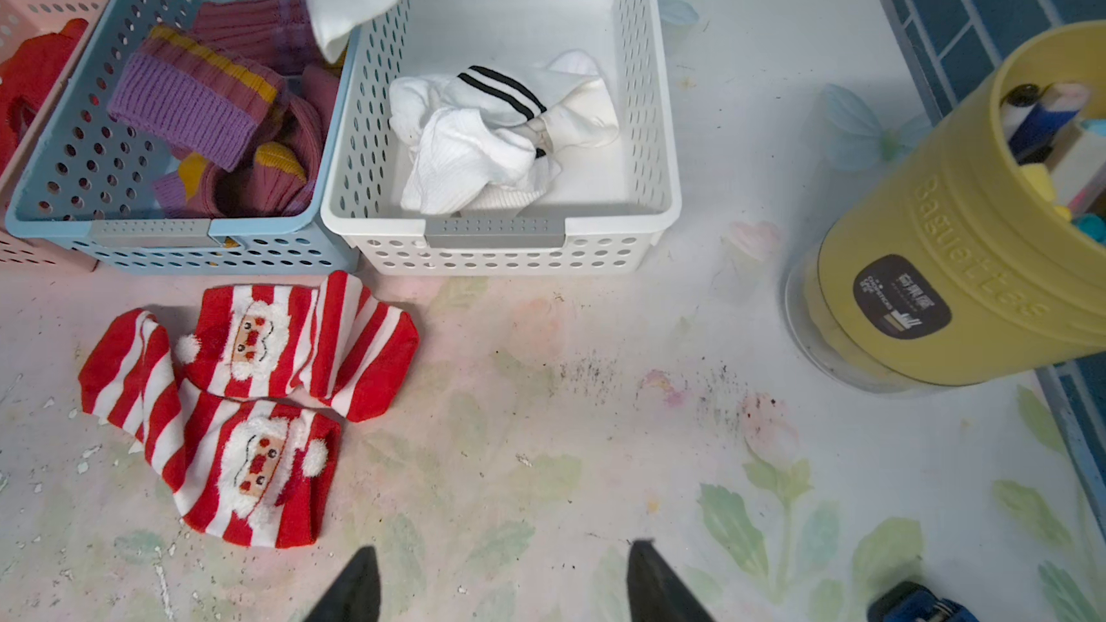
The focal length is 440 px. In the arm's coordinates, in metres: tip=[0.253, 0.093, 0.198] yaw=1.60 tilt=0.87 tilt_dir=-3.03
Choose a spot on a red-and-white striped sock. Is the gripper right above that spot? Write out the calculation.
Red-and-white striped sock: pixel (243, 458)
Going straight down, the gripper lands at: (524, 531)
Offset right in the picture ~ -0.179 m
Offset up in the picture ~ 0.038 m
Picture right, in the arm's axes = (cos(yaw), sin(yaw)) = (cos(1.60), sin(1.60)) = (-0.029, 1.000)
Picture up, in the arm's axes = (-sin(yaw), cos(yaw)) = (-1.000, -0.029)
Move = offset right * picture right + offset up * picture up = -0.179 * (-0.029, 1.000) + 0.038 * (-1.000, -0.029) = (-0.033, -0.180) m
Target = tip + move = (0.253, 0.093) + (-0.033, -0.180) = (0.220, -0.087) m
Length of the move = sqrt((-0.033)**2 + (-0.180)**2) = 0.183 m
Lined up (within 0.02 m)? 0.183 >= 0.02, so no
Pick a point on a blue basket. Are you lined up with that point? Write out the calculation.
Blue basket: pixel (84, 203)
Going straight down, the gripper lands at: (524, 531)
Offset right in the picture ~ -0.322 m
Offset up in the picture ~ 0.203 m
Picture right, in the arm's axes = (cos(yaw), sin(yaw)) = (cos(1.60), sin(1.60)) = (-0.029, 1.000)
Picture up, in the arm's axes = (-sin(yaw), cos(yaw)) = (-1.000, -0.029)
Move = offset right * picture right + offset up * picture up = -0.322 * (-0.029, 1.000) + 0.203 * (-1.000, -0.029) = (-0.194, -0.328) m
Target = tip + move = (0.253, 0.093) + (-0.194, -0.328) = (0.059, -0.235) m
Length of the move = sqrt((-0.194)**2 + (-0.328)**2) = 0.381 m
Lined up (within 0.02 m)? 0.381 >= 0.02, so no
